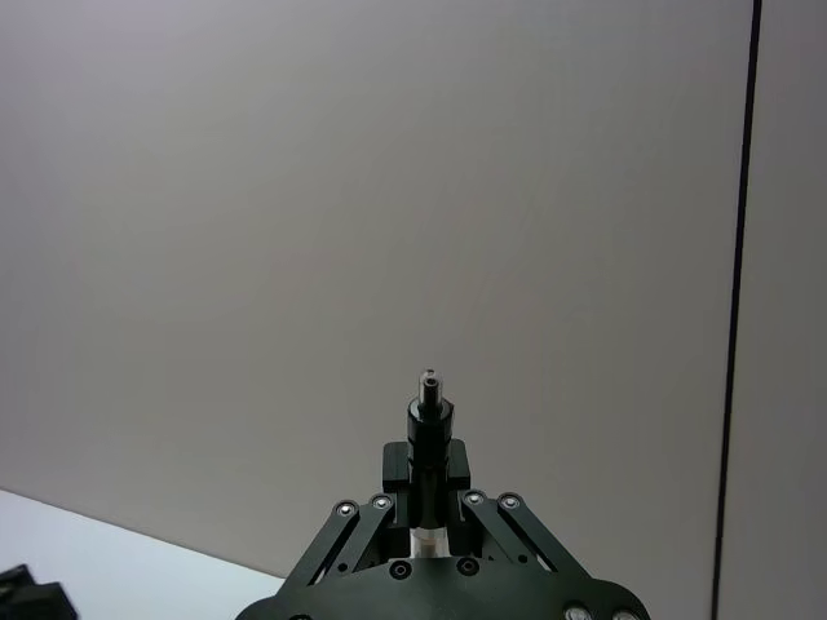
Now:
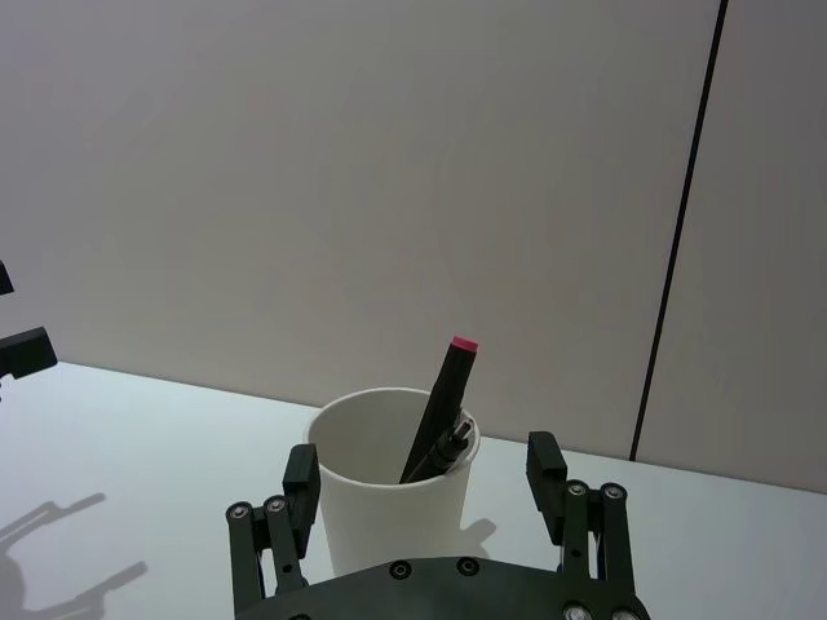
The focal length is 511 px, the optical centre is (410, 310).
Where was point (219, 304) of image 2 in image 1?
[281, 496]
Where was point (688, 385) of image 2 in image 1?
out of view
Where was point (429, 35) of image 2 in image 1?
[469, 271]
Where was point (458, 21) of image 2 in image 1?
[494, 260]
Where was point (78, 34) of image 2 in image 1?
[181, 264]
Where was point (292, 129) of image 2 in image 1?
[350, 345]
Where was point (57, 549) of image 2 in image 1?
out of view
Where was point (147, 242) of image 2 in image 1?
[222, 434]
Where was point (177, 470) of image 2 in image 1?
out of view
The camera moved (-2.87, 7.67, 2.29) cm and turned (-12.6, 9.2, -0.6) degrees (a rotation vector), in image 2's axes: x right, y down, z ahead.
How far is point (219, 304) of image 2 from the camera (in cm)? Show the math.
Match in image 1: (281, 496)
Lens distortion: small
Without the rotation = (281, 496) rotated by (12.6, -9.2, 0.6) degrees = (197, 381)
Shift in y = 381 − 304 = 77 px
Pixels from centre = 381 − 310 = 71 px
Depth = (focal length × move down − pixels from centre × move ahead) ÷ shift = (511 × 7.67 − 71 × 2.29) ÷ 77 = (3919.37 − 162.59) ÷ 77 = 3756.78 ÷ 77 = 48.8 cm
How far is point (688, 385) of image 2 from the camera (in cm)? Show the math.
Match in image 1: out of view, so can't triangulate
Estimated depth ≈ 37.7 cm
